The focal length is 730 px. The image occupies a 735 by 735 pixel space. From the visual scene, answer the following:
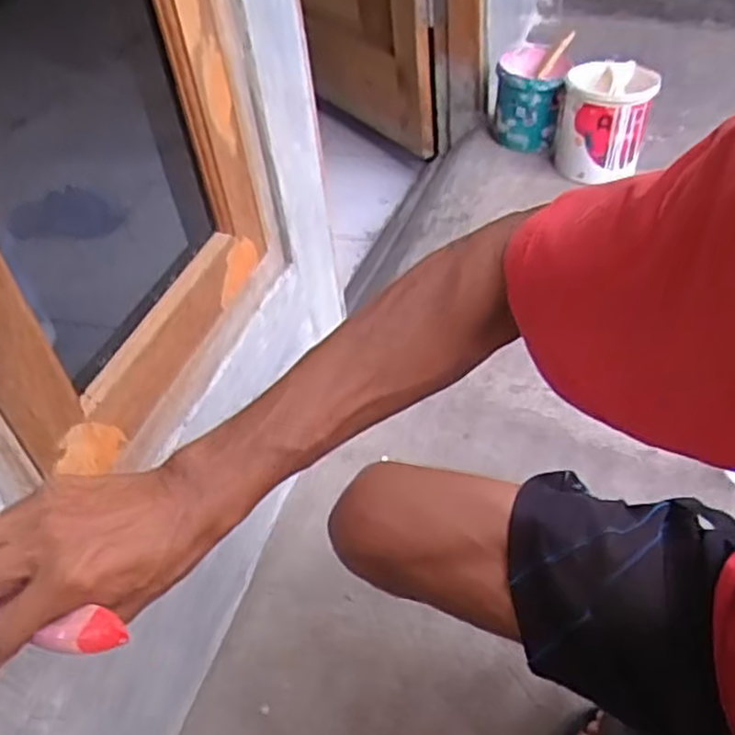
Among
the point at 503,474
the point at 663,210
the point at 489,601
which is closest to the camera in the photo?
the point at 663,210

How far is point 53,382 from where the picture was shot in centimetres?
55.0

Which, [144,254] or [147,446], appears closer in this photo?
[147,446]

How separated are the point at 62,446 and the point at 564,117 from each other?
1236 millimetres

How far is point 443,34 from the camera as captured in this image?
1723 millimetres

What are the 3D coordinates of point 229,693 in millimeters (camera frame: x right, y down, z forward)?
(-151, 356, 772)

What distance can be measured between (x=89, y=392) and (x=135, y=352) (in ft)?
0.216

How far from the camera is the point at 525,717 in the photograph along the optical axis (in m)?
0.748

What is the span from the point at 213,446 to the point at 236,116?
1.495ft

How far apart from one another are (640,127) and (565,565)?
118.8 centimetres

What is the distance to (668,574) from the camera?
0.558m

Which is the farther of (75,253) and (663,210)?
(75,253)

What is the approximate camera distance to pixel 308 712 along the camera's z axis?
76.2 centimetres

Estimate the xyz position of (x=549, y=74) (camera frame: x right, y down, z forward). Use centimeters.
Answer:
(38.6, -60.8, 161.9)

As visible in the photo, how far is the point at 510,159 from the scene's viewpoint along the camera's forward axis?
167.1 centimetres

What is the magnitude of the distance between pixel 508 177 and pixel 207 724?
130.8 centimetres

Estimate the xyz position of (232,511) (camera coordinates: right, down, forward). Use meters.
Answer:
(-0.073, 0.079, 0.394)

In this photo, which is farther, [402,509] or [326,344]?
[402,509]

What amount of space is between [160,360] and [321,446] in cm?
31.9

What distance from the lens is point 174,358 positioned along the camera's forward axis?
69.8cm

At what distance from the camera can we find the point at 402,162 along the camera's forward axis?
200.8 cm

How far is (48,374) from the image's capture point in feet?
1.783

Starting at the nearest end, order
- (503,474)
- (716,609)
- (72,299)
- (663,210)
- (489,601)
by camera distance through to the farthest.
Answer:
(663,210) < (716,609) < (489,601) < (503,474) < (72,299)
